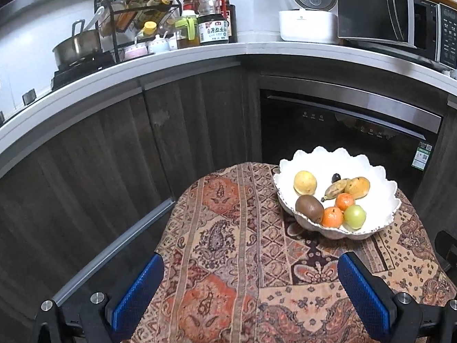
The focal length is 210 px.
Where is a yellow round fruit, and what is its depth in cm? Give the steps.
Location: (304, 182)
Endpoints: (293, 182), (316, 182)
Apparent size = 316 - 293 = 23 px
Real size: about 5.2 cm
Depth = focal length * real size / apparent size = 210 * 5.2 / 23 = 47.5 cm
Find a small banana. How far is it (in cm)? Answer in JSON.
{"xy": [336, 188], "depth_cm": 46.6}
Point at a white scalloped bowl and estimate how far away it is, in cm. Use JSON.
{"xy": [380, 203], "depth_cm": 42.3}
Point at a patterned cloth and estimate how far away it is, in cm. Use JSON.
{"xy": [250, 319], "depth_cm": 28.4}
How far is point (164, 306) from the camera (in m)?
0.30
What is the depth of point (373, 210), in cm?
42.6
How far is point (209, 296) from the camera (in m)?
0.32
